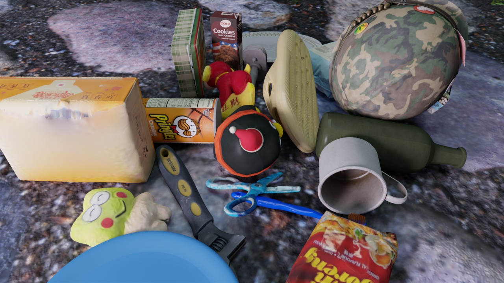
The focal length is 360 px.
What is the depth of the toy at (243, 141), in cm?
50.8
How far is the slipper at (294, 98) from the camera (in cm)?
62.7
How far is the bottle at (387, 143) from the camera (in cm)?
52.9
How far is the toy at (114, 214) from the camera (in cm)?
45.5
